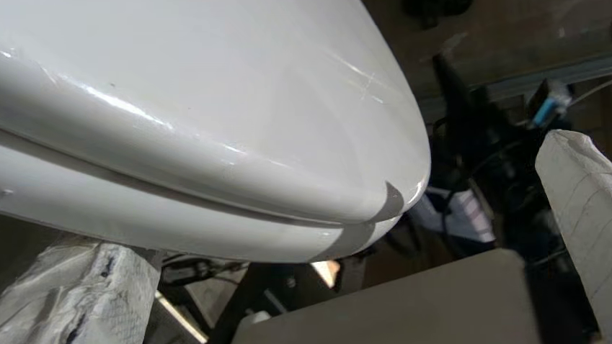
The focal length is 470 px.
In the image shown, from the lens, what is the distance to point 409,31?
1677 millimetres

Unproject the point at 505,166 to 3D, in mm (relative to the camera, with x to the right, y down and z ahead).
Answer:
(231, -6, 534)

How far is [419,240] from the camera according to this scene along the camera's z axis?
57.5 cm

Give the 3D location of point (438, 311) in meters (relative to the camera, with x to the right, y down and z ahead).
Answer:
(0.090, 0.095, 0.313)

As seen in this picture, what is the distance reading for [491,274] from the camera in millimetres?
302

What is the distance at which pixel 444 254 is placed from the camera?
22.81 inches

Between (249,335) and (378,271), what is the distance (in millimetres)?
239

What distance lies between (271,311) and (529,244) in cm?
31.9

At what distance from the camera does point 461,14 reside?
63.64 inches

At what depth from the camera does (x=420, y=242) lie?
576 millimetres

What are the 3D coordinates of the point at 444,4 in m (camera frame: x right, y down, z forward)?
(0.483, -0.583, 1.617)

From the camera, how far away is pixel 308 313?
0.395 m

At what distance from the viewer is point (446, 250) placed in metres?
0.577

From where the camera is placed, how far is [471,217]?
55.0 cm
